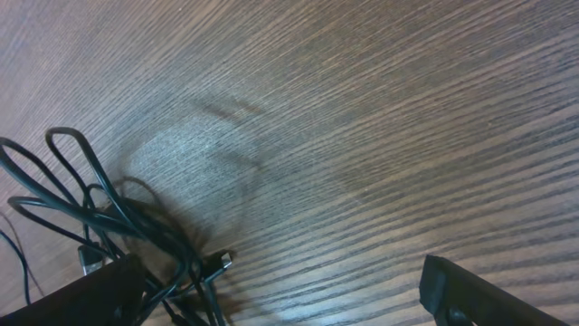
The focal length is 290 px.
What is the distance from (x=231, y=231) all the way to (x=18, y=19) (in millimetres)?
249

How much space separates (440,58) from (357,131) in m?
0.05

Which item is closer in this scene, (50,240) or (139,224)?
(139,224)

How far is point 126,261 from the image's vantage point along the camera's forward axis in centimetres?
8.6

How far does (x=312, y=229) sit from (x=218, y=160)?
2.71 inches

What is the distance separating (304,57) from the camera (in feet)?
0.48

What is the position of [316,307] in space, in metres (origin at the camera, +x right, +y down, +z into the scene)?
(0.017, 0.082, 0.165)

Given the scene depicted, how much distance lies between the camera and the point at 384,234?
143 mm

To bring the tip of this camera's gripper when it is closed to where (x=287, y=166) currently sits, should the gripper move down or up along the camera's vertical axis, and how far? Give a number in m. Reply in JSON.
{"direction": "up", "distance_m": 0.033}

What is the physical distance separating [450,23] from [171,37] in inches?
5.90

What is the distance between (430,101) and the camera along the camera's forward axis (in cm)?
12.6

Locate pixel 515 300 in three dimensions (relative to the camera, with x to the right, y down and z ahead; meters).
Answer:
(0.051, 0.031, 0.065)

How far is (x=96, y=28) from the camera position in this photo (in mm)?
202

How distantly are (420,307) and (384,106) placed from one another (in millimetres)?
99

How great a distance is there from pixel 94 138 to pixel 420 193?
0.747 ft

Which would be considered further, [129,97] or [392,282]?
[129,97]

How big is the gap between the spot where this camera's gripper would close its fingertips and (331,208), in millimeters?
63

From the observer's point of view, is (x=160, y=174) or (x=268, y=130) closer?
(x=268, y=130)

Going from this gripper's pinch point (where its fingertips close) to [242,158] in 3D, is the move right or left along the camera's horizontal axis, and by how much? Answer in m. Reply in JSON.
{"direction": "left", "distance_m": 0.025}

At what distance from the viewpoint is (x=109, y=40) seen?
0.20m

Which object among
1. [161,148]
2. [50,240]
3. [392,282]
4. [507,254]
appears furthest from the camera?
[50,240]

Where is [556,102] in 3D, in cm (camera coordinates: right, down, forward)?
(10.1, -2.2, 10.9)

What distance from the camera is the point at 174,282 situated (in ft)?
0.67

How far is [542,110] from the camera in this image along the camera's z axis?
0.363 ft

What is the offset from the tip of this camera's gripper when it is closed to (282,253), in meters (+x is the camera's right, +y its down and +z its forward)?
(-0.002, 0.017, 0.074)

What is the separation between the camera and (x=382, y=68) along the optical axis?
0.431 feet

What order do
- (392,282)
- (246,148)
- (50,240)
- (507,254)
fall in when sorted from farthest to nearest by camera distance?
(50,240) > (246,148) > (392,282) > (507,254)
